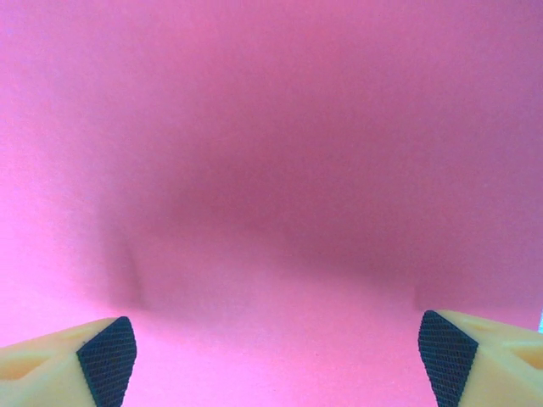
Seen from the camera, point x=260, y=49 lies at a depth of 8 centimetres.
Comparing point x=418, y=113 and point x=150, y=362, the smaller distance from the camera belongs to point x=418, y=113.
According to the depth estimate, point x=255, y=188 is 9 centimetres from the camera.
